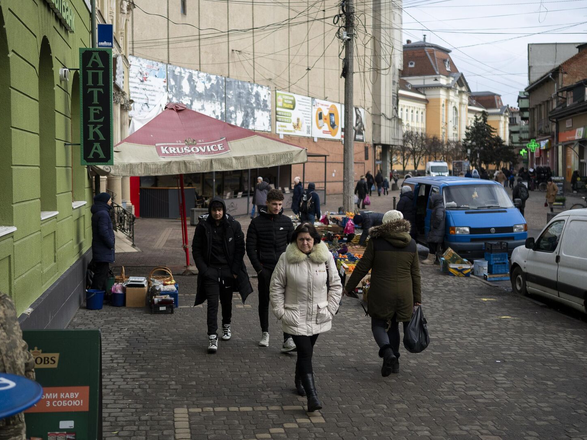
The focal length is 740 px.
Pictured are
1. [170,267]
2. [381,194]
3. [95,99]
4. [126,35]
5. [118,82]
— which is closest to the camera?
[95,99]

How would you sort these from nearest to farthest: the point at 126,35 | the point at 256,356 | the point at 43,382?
the point at 43,382 < the point at 256,356 < the point at 126,35

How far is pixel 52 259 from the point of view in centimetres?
928

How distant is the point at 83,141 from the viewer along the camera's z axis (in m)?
10.9

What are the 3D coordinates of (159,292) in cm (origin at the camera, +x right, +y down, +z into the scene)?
(-201, 109, 1102)

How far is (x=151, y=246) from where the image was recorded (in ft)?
65.1

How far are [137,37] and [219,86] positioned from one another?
7224 millimetres

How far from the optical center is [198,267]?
27.8 ft

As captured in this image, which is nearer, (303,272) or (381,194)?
(303,272)

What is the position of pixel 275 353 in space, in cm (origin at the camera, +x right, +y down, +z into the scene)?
(-21, 155, 855)

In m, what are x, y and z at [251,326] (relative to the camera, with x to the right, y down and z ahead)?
(-0.58, 1.46, 10.12)

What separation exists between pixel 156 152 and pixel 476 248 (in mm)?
7488

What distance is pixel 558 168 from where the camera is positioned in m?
59.5

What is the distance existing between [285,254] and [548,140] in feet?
207

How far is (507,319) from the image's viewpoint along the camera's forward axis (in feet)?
36.0

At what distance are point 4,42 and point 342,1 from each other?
61.7 ft

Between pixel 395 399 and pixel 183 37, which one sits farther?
pixel 183 37

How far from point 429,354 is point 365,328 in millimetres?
1557

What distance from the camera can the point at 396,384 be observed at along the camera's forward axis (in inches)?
294

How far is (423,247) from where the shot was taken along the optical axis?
57.9 feet

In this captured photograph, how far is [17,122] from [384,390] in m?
4.42

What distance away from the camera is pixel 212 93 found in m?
35.8

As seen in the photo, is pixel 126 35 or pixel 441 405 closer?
pixel 441 405
